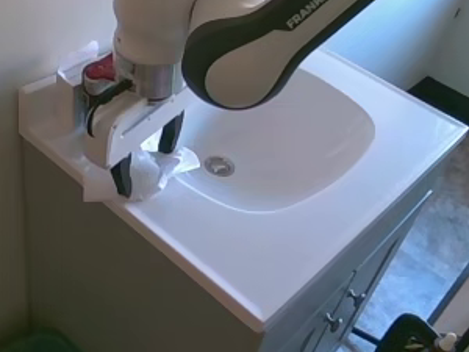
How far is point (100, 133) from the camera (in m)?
0.690
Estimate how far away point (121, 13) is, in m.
0.639
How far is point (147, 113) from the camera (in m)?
0.740
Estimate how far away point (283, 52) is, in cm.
55.8
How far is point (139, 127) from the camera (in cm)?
73.6
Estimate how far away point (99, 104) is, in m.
0.672
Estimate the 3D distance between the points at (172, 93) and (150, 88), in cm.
3.0
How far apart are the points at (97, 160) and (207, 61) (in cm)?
21.0
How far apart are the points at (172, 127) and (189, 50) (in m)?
0.252
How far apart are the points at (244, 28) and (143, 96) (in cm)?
18.3
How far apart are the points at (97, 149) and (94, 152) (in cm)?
0.8
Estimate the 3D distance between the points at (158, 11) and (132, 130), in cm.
15.7
